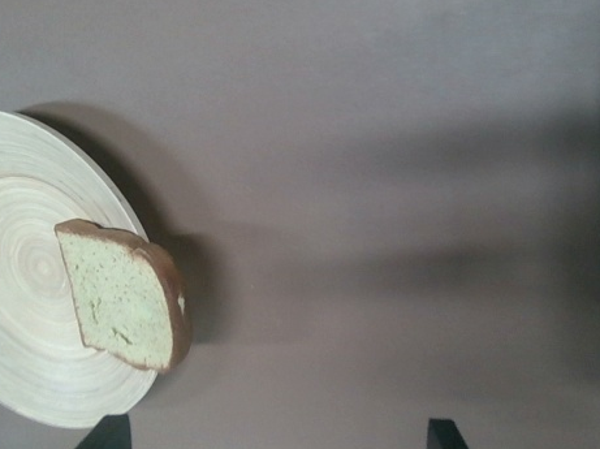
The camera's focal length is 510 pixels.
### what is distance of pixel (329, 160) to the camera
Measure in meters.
0.360

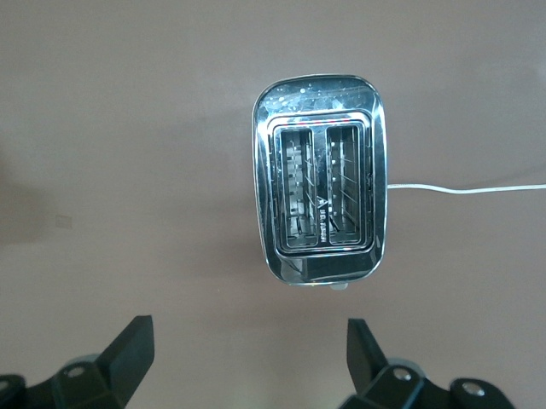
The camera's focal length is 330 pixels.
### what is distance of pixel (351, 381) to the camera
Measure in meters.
0.640

